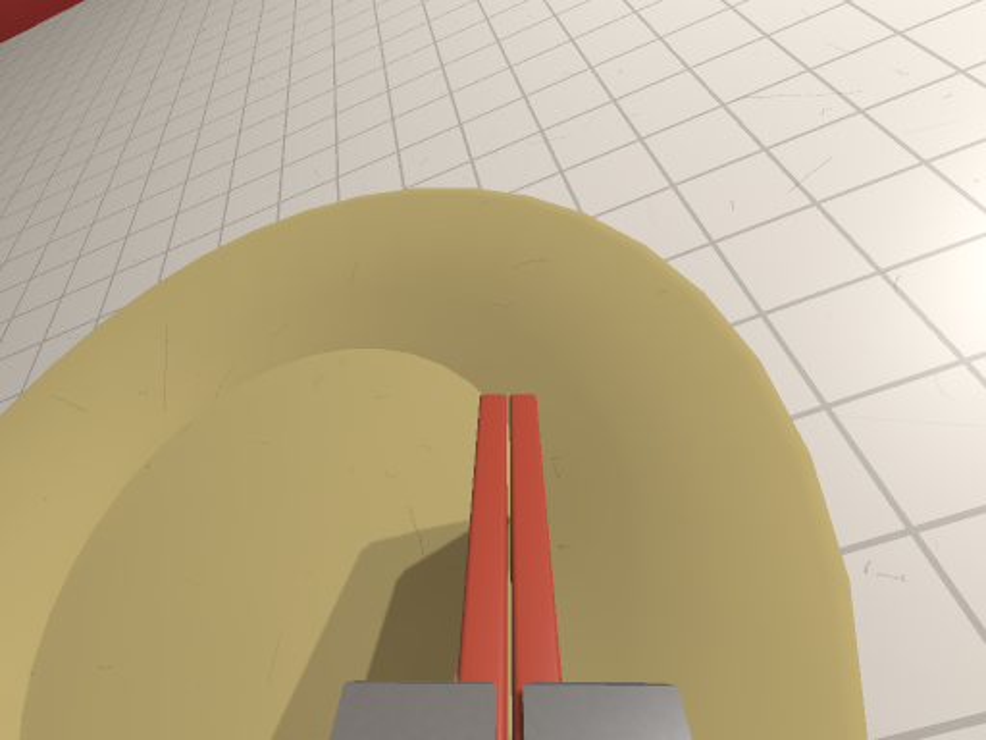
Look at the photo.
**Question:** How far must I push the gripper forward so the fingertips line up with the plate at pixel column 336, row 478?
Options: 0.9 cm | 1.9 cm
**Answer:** 1.9 cm

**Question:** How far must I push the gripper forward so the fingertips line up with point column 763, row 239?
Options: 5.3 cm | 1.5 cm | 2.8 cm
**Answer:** 5.3 cm

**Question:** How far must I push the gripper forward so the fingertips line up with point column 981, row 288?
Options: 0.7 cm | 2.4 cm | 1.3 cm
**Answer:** 2.4 cm

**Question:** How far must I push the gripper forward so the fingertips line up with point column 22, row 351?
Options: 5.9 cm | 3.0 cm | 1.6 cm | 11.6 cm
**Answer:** 11.6 cm

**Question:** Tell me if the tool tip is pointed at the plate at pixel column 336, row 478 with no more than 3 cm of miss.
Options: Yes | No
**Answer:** No

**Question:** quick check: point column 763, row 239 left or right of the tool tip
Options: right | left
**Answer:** right

